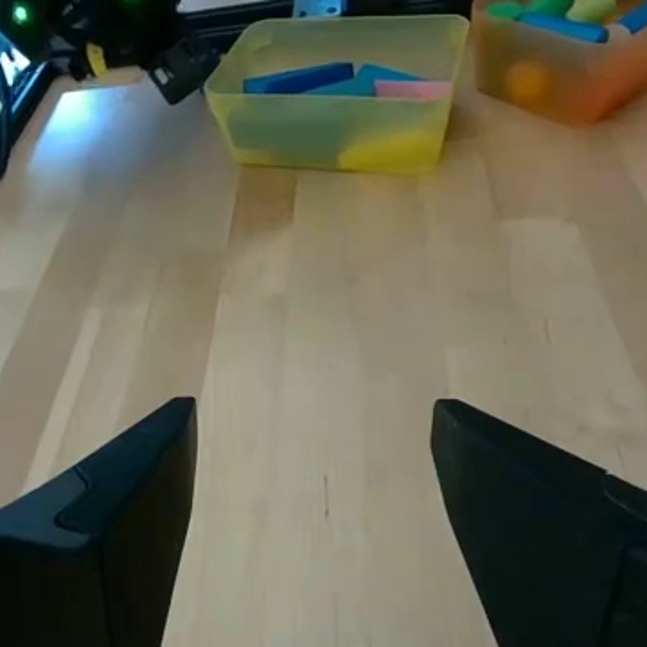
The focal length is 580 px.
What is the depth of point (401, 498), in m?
0.281
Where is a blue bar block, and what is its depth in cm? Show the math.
Position in the image: (320, 78)
Edge pixels: (244, 90), (352, 71)
Apparent span = √((352 - 244)² + (90 - 71)²) = 110 px
Actual span ≈ 8.7 cm
Depth = focal length · actual span / apparent span = 580 · 8.7 / 110 = 45.9 cm
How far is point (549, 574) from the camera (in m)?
0.070
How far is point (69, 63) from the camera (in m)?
0.480
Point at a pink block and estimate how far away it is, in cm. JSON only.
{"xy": [432, 90], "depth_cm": 41.5}
